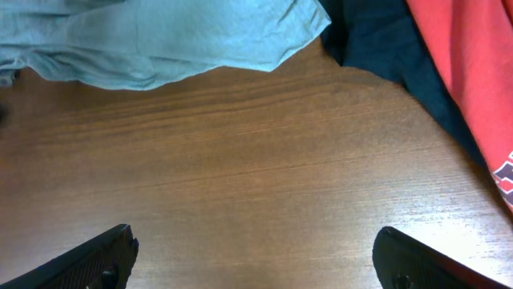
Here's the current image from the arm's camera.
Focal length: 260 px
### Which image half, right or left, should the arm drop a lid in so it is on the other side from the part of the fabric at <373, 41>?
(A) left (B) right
(A) left

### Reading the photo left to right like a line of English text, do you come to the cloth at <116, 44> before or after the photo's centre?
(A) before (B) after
(A) before

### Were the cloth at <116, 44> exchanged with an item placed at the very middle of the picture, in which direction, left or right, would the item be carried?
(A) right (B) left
(B) left

